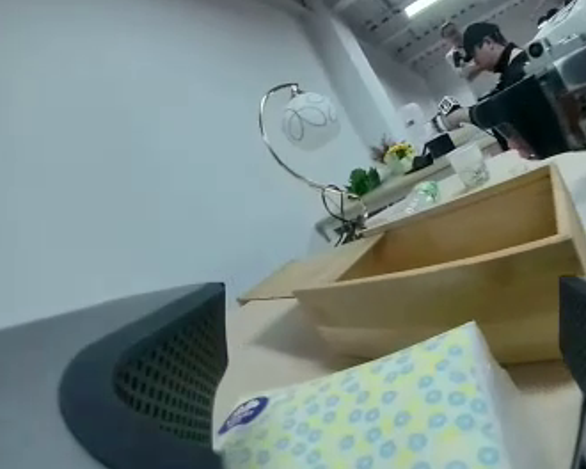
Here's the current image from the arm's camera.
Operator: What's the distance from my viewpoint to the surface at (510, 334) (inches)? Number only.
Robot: 4.8
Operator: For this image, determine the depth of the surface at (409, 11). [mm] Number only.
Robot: 2334
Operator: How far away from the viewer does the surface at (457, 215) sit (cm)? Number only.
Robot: 22.5
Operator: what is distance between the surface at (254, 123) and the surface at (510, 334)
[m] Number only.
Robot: 1.535
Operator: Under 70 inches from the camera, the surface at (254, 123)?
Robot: Yep.
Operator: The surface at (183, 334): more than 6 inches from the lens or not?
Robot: Nope.
